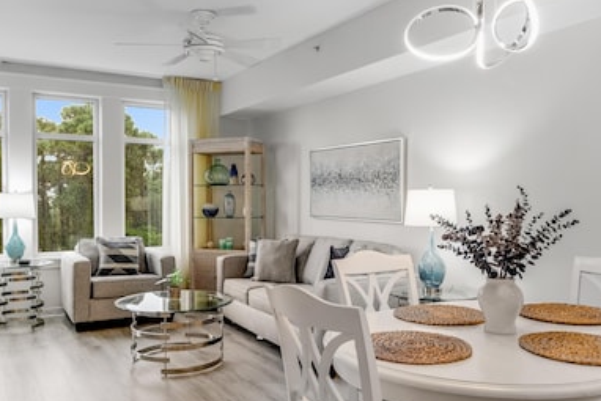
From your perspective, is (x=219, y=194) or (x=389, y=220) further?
(x=219, y=194)

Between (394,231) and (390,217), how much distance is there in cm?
12

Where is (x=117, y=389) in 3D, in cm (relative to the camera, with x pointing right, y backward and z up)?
(-119, -352, -122)

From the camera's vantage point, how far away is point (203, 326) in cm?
510

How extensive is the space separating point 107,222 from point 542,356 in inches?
205

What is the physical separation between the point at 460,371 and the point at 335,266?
1118 millimetres

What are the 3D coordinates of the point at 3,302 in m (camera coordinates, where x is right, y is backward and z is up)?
(-2.79, -5.07, -0.96)

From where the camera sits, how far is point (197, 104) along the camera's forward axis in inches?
252

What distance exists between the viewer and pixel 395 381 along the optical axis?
1499mm

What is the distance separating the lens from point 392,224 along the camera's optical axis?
181 inches

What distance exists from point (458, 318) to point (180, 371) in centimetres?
235

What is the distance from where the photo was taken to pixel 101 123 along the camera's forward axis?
6021 millimetres

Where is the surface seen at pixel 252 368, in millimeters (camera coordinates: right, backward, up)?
(-351, -3968, -1223)

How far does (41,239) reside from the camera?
18.9ft

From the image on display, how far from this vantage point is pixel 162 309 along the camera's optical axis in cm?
394

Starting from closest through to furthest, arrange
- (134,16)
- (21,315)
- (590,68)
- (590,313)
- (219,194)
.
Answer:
(590,313), (590,68), (134,16), (21,315), (219,194)

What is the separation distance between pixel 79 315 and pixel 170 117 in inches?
95.6

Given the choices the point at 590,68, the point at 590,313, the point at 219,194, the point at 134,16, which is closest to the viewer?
the point at 590,313

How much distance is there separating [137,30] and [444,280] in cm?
314

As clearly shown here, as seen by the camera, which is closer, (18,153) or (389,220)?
(389,220)

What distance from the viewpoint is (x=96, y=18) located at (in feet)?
13.8

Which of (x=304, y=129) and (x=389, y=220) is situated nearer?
(x=389, y=220)

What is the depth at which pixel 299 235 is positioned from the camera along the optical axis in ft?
19.1
